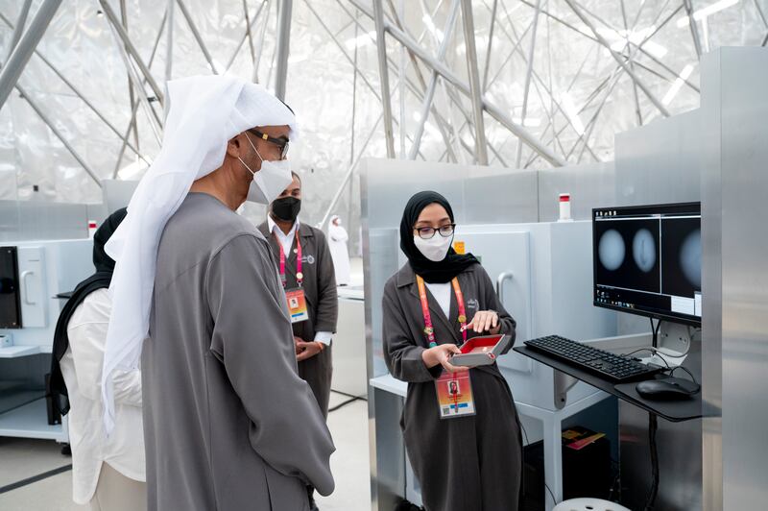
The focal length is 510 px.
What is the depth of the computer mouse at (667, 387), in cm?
159.5
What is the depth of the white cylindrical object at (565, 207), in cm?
268.8
